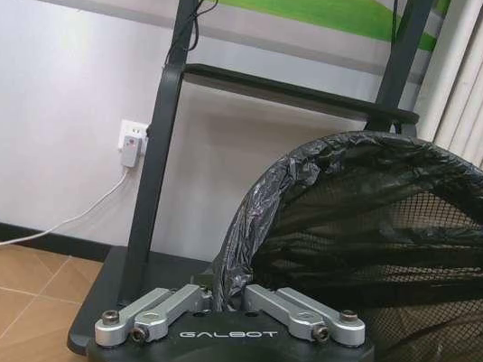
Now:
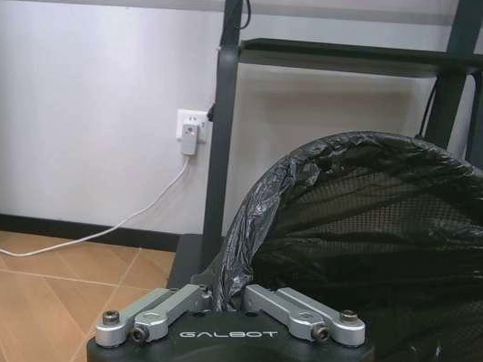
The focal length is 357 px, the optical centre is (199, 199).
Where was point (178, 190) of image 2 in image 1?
[114, 200]
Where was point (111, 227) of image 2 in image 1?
[41, 232]
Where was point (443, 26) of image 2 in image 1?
[376, 75]
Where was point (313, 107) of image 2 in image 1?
[254, 134]
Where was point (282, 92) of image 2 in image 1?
[225, 115]
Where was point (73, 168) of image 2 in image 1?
[5, 166]
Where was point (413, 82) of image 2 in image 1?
[348, 123]
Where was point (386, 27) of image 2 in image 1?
[327, 68]
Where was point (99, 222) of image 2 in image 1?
[29, 225]
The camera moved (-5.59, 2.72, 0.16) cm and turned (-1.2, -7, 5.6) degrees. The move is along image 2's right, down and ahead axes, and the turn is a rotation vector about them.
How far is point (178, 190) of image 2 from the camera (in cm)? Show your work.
Same point in image 1: (114, 200)
Lens distortion: small
With the camera's turn undone = (114, 200) rotated by (1.2, 7, -5.6) degrees = (159, 199)
Parallax in x = 159 − 178 = -19 px
Pixels from centre = 159 − 199 = -40 px
Depth = (focal length × move right − pixels from centre × move ahead) / parallax = (357 × (-5.59) − (-40) × 0.16) / (-19) = (-1995.63 − (-6.4)) / (-19) = -1989.23 / (-19) = 104.7 cm
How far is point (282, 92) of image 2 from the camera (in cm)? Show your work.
Same point in image 1: (225, 115)
Lens distortion: small
With the camera's turn undone = (225, 115) rotated by (1.2, 7, -5.6) degrees = (261, 101)
Parallax in x = 261 − 282 = -21 px
Pixels from centre = 261 − 199 = 62 px
Depth = (focal length × move right − pixels from centre × move ahead) / parallax = (357 × (-5.59) − 62 × 0.16) / (-21) = (-1995.63 − 9.92) / (-21) = -2005.55 / (-21) = 95.5 cm
